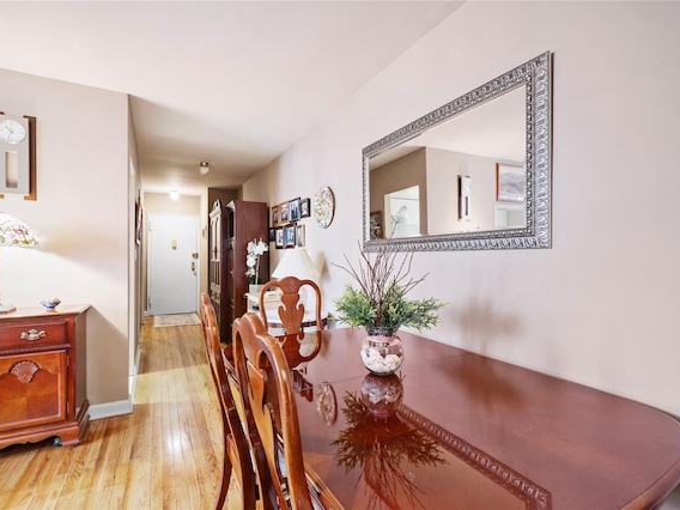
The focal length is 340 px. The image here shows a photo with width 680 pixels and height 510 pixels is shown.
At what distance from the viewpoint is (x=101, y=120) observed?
257cm

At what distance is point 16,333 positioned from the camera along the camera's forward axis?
2.04 metres

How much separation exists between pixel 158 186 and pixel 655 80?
669 centimetres

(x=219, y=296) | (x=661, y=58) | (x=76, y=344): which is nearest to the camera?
(x=661, y=58)

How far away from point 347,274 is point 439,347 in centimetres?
122

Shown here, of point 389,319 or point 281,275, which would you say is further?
point 281,275

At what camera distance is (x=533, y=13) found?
1.34 meters

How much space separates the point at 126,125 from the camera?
103 inches

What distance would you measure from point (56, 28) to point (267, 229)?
122 inches

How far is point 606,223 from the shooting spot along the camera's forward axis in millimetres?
1131

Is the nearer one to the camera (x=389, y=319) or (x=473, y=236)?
(x=389, y=319)

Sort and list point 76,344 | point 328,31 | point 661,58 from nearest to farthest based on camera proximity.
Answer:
point 661,58 < point 328,31 < point 76,344

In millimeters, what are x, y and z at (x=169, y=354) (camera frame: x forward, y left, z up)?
(4229, 2153, -1260)

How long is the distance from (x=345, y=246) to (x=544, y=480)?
2.24m

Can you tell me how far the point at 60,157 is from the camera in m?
2.45

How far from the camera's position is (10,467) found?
6.36ft

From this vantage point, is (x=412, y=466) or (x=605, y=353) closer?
(x=412, y=466)

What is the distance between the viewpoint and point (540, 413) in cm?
93

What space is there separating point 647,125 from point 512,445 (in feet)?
3.39

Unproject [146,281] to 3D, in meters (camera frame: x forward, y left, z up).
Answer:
(6.80, 3.93, -0.55)

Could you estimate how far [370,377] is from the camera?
120 centimetres

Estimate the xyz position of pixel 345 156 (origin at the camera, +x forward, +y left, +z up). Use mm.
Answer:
(2764, -42, 812)

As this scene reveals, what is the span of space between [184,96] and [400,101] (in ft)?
5.70
